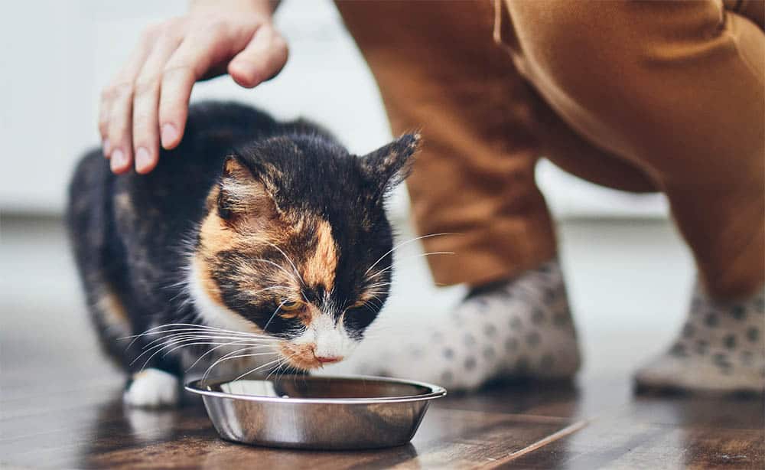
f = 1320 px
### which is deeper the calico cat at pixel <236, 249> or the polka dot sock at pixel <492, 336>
polka dot sock

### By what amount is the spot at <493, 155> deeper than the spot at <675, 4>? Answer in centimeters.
22.9

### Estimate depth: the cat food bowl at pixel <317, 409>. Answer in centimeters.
78.6

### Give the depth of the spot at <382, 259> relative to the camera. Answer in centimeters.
89.3

